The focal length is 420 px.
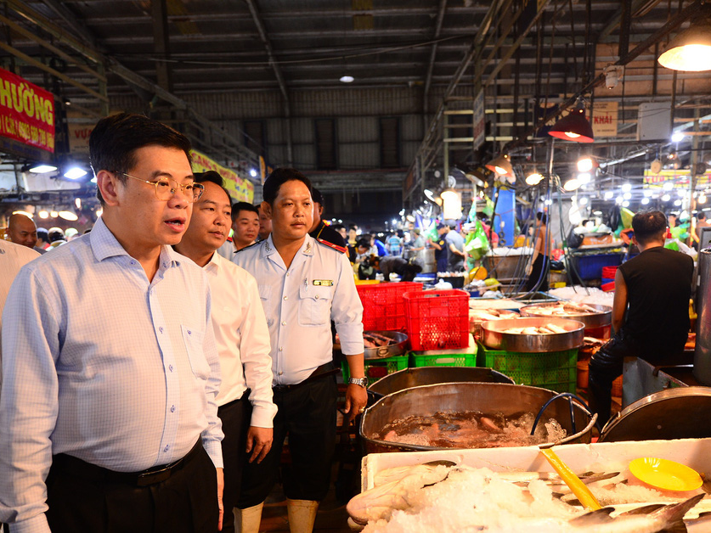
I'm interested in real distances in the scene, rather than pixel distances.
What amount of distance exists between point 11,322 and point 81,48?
7.10 meters

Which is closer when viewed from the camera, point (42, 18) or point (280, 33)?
point (42, 18)

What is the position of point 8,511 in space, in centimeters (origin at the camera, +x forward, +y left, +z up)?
(131, 101, -72)

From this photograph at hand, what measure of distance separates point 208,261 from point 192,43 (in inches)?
532

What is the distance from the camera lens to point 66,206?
20623 mm

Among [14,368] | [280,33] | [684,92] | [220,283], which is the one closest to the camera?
[14,368]

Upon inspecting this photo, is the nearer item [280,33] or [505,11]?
[505,11]

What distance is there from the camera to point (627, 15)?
12.1 feet

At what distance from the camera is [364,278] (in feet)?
31.3

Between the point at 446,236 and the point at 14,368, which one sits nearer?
the point at 14,368

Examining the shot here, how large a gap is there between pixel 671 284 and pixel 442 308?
1.98 metres

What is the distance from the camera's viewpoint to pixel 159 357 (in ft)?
5.02

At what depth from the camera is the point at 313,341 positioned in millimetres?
2836

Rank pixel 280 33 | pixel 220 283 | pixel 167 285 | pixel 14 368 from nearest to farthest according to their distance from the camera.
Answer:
pixel 14 368 < pixel 167 285 < pixel 220 283 < pixel 280 33

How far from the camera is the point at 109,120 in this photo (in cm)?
159

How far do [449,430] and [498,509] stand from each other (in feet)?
4.22

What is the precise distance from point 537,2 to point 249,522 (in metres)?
5.63

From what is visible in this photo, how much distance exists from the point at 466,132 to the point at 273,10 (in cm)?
1167

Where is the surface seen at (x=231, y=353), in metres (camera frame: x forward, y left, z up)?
(2.39, 0.68, -0.48)

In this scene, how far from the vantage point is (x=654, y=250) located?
3665 mm

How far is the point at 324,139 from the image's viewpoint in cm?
2052

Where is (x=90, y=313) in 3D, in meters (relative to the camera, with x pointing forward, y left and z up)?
(1.45, 0.87, -0.16)

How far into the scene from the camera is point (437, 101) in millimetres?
18614
